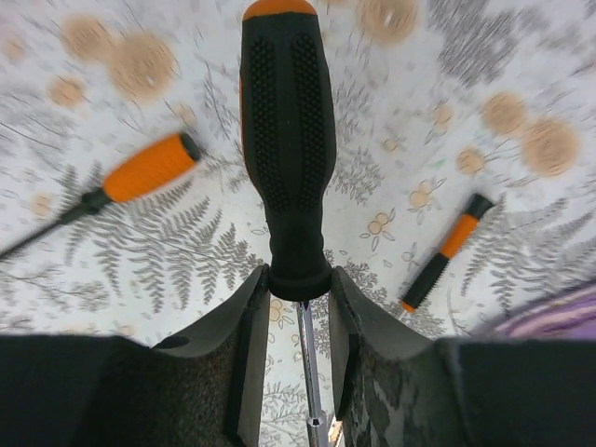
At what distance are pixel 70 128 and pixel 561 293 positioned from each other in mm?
370

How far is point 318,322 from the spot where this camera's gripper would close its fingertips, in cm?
12.6

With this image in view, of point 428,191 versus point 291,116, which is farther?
point 428,191

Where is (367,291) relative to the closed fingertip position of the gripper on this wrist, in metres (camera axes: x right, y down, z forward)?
(0.048, 0.027, 0.113)

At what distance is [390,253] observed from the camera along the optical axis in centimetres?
26.0

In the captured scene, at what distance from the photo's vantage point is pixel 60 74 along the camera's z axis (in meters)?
0.247

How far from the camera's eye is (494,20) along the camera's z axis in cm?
24.6

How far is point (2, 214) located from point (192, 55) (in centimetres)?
17.6

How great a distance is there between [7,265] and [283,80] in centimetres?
26.9

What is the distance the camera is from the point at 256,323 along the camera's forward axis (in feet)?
0.310

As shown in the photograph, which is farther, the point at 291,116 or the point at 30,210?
the point at 30,210

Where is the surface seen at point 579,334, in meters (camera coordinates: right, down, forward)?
(0.190, 0.073, 0.245)

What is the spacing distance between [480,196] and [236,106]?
17.8cm

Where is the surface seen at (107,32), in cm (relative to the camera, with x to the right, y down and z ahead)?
(-13.2, -13.3, 24.5)

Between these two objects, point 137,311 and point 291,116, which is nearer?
point 291,116

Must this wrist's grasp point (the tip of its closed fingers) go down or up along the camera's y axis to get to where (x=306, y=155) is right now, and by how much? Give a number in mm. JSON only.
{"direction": "up", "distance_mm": 40}

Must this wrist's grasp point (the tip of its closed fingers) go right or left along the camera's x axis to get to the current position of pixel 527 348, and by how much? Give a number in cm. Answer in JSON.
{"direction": "right", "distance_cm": 2.1}

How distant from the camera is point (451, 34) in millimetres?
247

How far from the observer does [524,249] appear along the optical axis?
0.855 feet

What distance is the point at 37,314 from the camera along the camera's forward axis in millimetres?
263

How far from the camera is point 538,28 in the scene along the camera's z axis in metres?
0.246

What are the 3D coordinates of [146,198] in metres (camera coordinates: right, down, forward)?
(-0.109, -0.020, 0.256)

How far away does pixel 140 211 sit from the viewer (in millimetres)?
257

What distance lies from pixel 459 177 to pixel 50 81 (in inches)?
11.47
